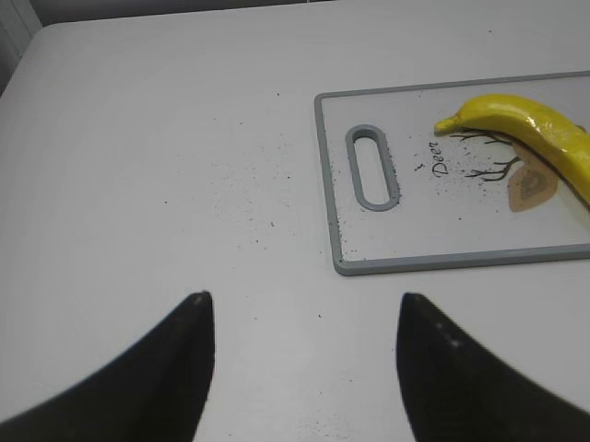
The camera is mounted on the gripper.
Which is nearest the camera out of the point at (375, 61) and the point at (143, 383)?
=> the point at (143, 383)
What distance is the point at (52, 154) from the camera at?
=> 47.6cm
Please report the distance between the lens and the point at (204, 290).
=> 36.7cm
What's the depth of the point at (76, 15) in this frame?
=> 65.4cm
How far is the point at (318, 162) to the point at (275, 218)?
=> 7.8cm
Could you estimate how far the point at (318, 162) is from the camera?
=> 44.7cm
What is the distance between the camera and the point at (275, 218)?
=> 40.9cm
